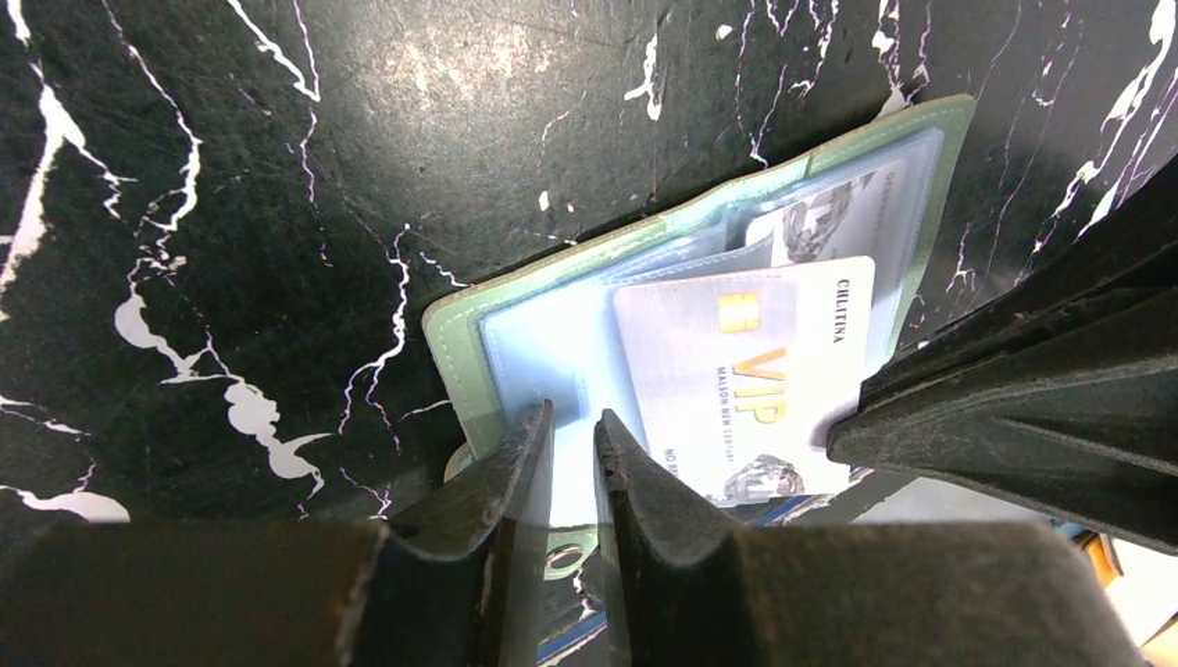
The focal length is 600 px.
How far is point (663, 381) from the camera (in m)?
0.146
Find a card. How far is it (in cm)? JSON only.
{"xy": [746, 341], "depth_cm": 13.5}
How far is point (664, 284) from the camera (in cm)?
13.0
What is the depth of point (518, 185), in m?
0.118
